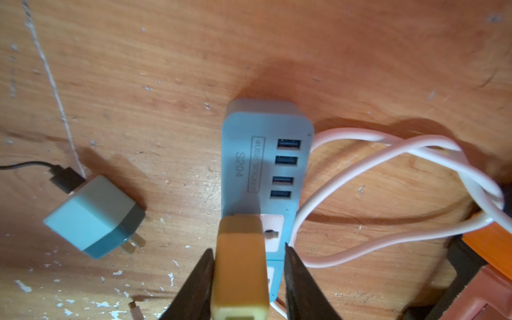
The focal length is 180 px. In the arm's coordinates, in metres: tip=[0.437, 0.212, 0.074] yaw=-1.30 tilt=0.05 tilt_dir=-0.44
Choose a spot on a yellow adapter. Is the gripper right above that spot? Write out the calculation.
Yellow adapter: at (240, 277)
Where the gripper would land: (251, 258)
Gap right in the image ≈ -0.005 m
Gap up in the image ≈ 0.007 m, after correcting for the viewing angle (in raw pixels, the point is below the landing spot)
Image right, in the arm's axes = (cos(yaw), sin(yaw)) = (cos(-1.30), sin(-1.30)) = (0.267, -0.964)
Image up, in the arm's axes = (-sin(yaw), cos(yaw)) = (0.964, 0.267)
Move = gap right · image right + gap up · image up = -0.005 · (0.267, -0.964) + 0.007 · (0.964, 0.267) = (0.005, 0.007) m
New position = tip + move = (0.437, 0.212) + (0.005, 0.007) = (0.442, 0.219) m
Distance to move = √(0.005² + 0.007²) = 0.009 m
Lined up (within 0.02 m)? 0.009 < 0.02, so yes
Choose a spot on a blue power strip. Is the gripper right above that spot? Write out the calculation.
Blue power strip: at (249, 166)
Where the gripper would land: (251, 258)
Gap right in the image ≈ 0.000 m
Gap up in the image ≈ 0.041 m
Image right, in the arm's axes = (cos(yaw), sin(yaw)) = (cos(-1.30), sin(-1.30)) = (0.267, -0.964)
Image up, in the arm's axes = (-sin(yaw), cos(yaw)) = (0.964, 0.267)
Move = gap right · image right + gap up · image up = 0.000 · (0.267, -0.964) + 0.041 · (0.964, 0.267) = (0.040, 0.011) m
New position = tip + move = (0.437, 0.212) + (0.040, 0.011) = (0.477, 0.223) m
Distance to move = √(0.040² + 0.011²) = 0.041 m
Lined up (within 0.02 m)? 0.041 ≥ 0.02, so no
